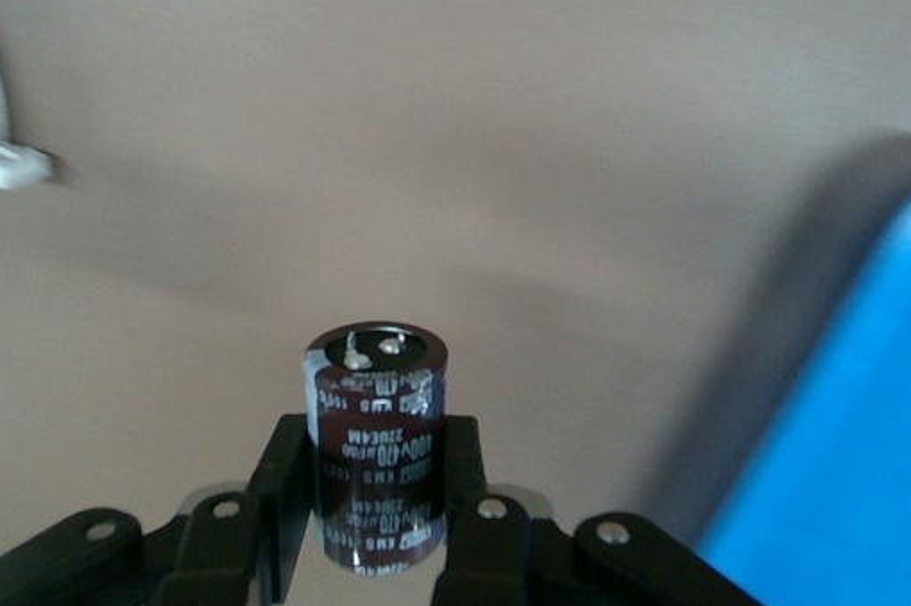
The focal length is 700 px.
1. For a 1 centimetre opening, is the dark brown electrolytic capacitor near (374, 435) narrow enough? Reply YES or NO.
NO.
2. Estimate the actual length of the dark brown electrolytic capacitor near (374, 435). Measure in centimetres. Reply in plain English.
Around 5 centimetres, longest side.
